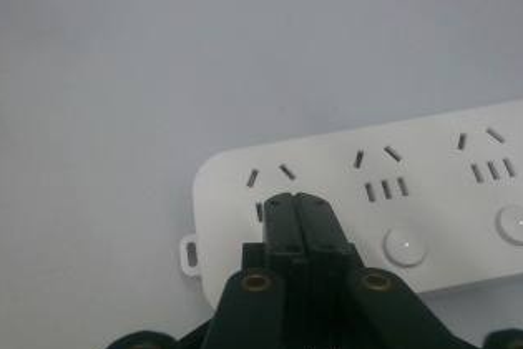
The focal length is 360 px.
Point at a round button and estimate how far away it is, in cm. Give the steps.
Pixel: (518, 225)
Opposite edges: (518, 206), (518, 245)
Apparent size = 245 - 206 = 39 px
Real size: about 1.4 cm
Depth = focal length * real size / apparent size = 360 * 1.4 / 39 = 12.9 cm
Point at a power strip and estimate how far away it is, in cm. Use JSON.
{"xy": [464, 191], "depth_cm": 13.2}
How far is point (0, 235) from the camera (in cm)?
16.8
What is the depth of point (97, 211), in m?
0.170
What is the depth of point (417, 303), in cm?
6.4
